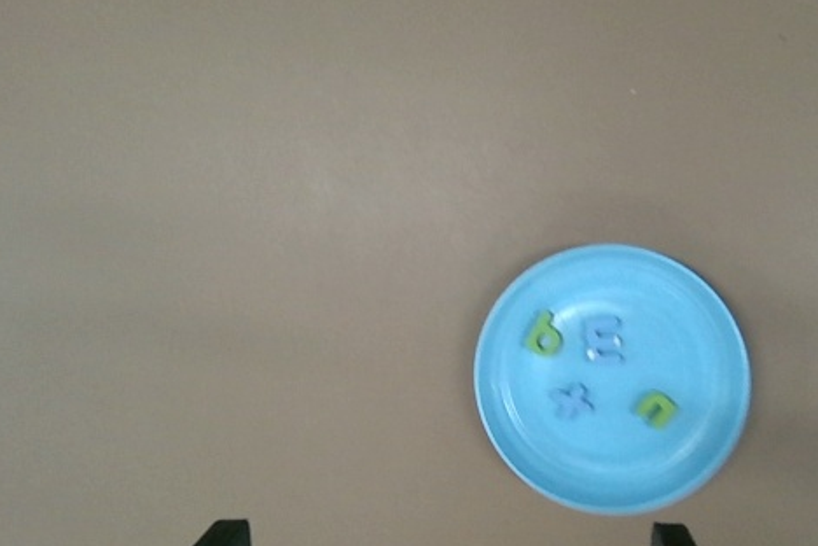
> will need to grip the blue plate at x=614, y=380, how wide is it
about 201 mm
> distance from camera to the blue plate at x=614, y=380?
about 519 mm
